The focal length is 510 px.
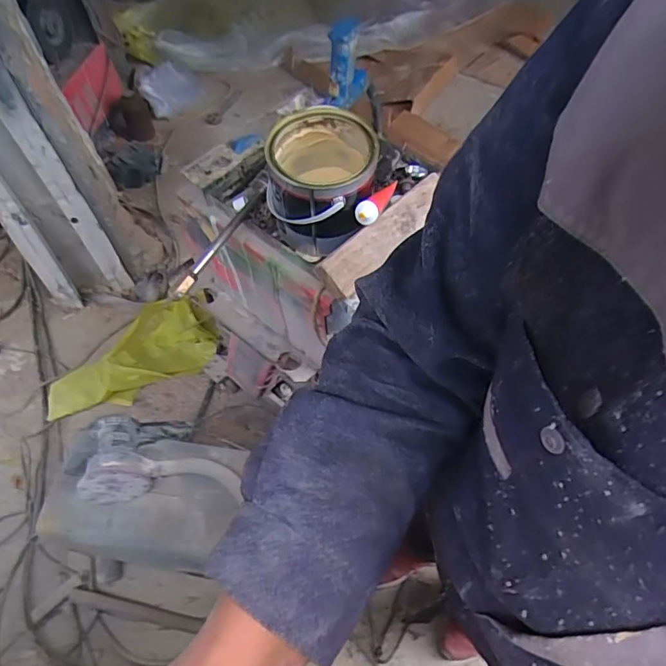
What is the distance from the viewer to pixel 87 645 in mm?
1272

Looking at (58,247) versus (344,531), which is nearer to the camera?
(344,531)

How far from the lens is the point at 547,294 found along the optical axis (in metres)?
0.233

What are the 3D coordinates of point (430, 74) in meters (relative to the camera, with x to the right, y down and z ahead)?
(0.474, -1.259, 2.473)

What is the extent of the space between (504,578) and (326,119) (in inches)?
26.30

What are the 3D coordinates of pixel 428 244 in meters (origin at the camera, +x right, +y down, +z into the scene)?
(0.059, -0.055, 0.314)

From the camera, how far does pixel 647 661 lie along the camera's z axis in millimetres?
225

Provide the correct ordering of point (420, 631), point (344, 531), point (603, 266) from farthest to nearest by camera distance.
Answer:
point (420, 631) → point (344, 531) → point (603, 266)

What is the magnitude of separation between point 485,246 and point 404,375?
0.315 feet

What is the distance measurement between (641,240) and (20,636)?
166.0cm

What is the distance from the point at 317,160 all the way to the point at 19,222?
4.074ft

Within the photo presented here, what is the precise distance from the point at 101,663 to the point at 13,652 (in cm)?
24.0

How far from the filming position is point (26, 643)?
4.254 feet

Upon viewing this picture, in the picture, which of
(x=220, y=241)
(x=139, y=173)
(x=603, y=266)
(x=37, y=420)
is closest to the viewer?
(x=603, y=266)

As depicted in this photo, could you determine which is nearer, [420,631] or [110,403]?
[420,631]

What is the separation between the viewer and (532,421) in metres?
0.228

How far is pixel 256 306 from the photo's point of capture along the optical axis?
106.4cm

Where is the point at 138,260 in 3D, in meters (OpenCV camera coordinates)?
(-0.736, -0.276, 1.924)

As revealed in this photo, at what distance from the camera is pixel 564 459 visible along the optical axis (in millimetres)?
219

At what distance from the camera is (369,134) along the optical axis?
720 millimetres

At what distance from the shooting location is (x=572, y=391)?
24.7 cm

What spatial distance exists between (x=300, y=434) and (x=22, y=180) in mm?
1599

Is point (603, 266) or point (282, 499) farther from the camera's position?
point (282, 499)
